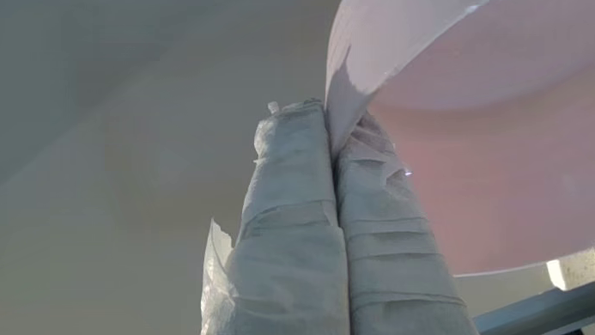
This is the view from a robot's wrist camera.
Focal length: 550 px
What is the depth value of pixel (141, 119)? Measure in cm. Roughly is fine.
Answer:
Depth: 49 centimeters.
Let me know the depth of pixel (191, 228). Measure in cm. Roughly is fine.
Answer:
Maybe 50 centimeters.
how far pixel (219, 16) from pixel (141, 119)
Measure in cm. Roughly is fine.
Answer:
Somewhere around 12 centimeters.
